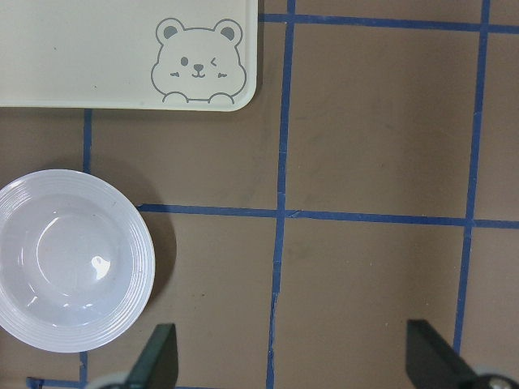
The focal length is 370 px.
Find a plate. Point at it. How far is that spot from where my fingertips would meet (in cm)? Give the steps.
Where the fingertips would meet: pixel (289, 332), depth ≈ 16.0 cm
Plate: pixel (78, 257), depth ≈ 47.6 cm
Ahead = object depth − fingertip depth = 47.6 − 16.0 = 31.6 cm
Right of the fingertips ≈ -24.7 cm
Down from the fingertips ≈ 2.3 cm
Total distance = √(ahead² + right² + down²) = √(31.6² + (-24.7)² + 2.3²) = 40.2 cm
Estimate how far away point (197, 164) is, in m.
0.471
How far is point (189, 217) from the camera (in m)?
0.477
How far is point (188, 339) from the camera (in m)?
0.489
